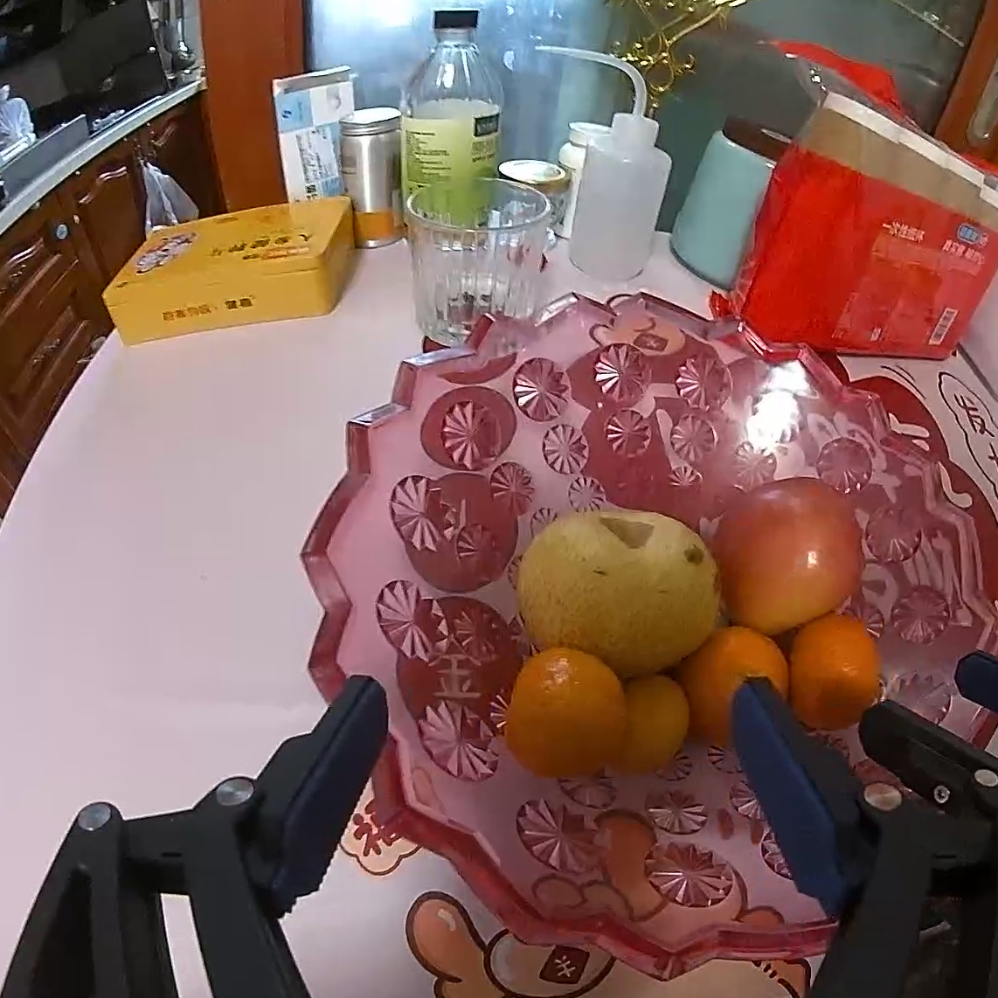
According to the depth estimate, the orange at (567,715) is 14.9 centimeters from the camera.
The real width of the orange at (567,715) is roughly 3.6 centimeters.
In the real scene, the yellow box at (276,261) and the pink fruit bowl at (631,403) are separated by 24.1 centimeters, point to point.
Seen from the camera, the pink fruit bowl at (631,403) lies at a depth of 25.5 centimeters.
